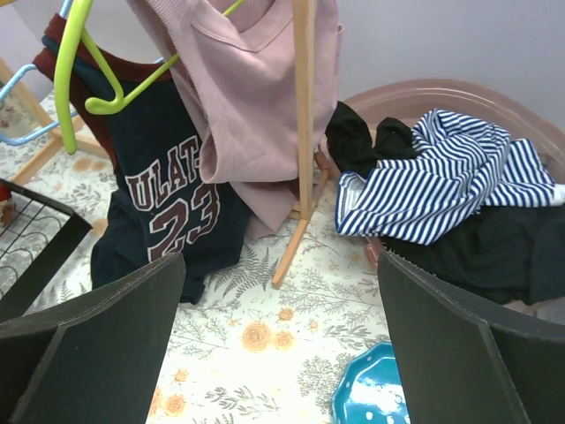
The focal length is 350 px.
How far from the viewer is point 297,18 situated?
0.948 ft

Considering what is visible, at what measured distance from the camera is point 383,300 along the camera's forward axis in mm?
142

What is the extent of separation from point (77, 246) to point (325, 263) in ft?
1.45

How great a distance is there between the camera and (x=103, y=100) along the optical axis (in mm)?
271

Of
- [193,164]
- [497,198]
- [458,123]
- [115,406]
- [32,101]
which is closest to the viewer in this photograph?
[115,406]

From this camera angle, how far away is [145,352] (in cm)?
10.8

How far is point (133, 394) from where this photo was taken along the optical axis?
0.10m

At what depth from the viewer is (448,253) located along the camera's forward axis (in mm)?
451

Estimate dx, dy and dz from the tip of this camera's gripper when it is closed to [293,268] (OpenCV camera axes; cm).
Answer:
(1.8, 6.5, 40.7)

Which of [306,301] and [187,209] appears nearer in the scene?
[187,209]

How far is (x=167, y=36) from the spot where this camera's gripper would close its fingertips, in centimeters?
23.5

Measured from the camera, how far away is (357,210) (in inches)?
17.65

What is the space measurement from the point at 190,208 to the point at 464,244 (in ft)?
1.18

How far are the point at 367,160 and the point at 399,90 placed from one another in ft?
0.48

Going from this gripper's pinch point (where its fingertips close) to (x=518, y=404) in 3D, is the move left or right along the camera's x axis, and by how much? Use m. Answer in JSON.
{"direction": "right", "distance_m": 0.044}

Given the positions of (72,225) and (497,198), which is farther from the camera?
(72,225)

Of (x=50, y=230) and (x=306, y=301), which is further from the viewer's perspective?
(x=50, y=230)

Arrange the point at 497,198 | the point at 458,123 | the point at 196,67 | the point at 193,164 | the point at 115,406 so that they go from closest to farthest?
1. the point at 115,406
2. the point at 196,67
3. the point at 193,164
4. the point at 497,198
5. the point at 458,123

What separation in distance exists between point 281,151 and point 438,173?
0.22m

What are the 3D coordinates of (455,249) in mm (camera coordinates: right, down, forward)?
(226, 45, 454)

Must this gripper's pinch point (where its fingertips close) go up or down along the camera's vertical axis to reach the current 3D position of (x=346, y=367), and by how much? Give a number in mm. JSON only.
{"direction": "down", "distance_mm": 184}

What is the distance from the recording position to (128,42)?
0.77m

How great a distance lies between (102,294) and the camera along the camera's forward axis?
95 mm

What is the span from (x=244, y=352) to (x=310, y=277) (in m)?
0.15

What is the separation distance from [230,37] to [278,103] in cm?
9.3

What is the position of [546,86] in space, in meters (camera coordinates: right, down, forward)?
(0.412, -0.202, 0.540)

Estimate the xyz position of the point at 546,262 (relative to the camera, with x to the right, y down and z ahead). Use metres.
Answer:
(0.317, 0.057, 0.413)
